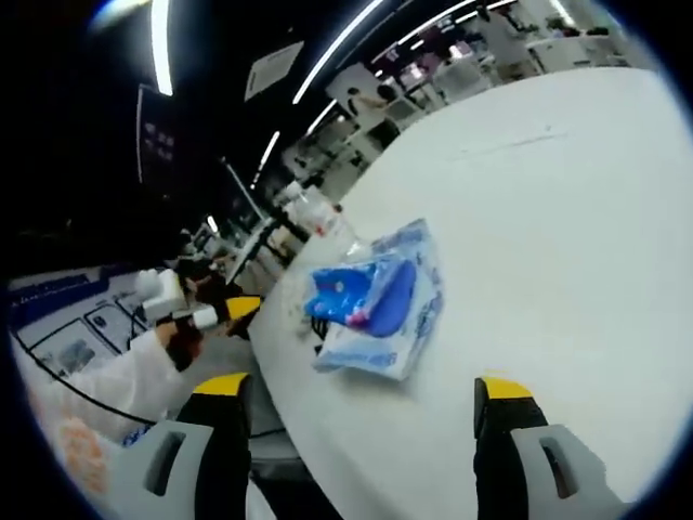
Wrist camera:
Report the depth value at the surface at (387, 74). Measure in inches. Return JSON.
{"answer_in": 100.3}

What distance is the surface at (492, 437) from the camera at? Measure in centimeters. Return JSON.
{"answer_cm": 5.3}

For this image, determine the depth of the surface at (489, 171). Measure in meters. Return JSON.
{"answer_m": 0.300}

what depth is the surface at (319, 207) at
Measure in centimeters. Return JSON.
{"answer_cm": 40.2}

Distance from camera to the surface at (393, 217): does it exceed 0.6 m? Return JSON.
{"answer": false}

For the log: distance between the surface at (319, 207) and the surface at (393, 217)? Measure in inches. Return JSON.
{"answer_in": 5.6}

